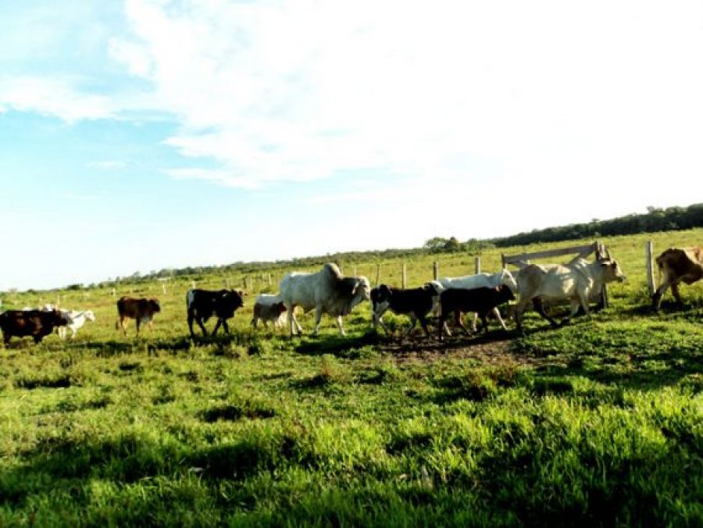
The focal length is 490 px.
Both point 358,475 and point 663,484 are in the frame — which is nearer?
point 663,484

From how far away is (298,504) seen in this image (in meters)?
3.46

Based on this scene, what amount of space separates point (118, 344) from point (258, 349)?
210 inches

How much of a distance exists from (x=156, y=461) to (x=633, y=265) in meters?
27.2

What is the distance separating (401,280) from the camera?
106 feet

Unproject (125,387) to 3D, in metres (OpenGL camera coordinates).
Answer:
(-4.19, -2.29, -9.08)

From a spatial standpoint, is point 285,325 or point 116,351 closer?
point 116,351

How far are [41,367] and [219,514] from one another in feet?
33.8

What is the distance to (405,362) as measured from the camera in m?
10.3

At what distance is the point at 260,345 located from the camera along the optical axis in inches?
494

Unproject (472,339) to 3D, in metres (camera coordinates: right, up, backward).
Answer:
(3.08, -1.92, -12.49)

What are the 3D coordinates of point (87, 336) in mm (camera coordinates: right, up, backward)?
(-9916, -2718, -18438)

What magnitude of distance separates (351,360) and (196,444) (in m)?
5.87

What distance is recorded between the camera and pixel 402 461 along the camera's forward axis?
4.12m

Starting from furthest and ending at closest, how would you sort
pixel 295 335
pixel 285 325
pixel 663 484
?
1. pixel 285 325
2. pixel 295 335
3. pixel 663 484

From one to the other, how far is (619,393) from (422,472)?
3.34m

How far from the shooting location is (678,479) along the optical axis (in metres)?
3.28

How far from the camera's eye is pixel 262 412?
269 inches

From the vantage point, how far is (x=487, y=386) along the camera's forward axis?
6844 mm

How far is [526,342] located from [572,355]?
1.53 m

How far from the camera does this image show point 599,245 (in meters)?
15.3

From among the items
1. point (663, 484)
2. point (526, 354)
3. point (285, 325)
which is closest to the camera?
point (663, 484)

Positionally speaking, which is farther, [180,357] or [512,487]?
[180,357]
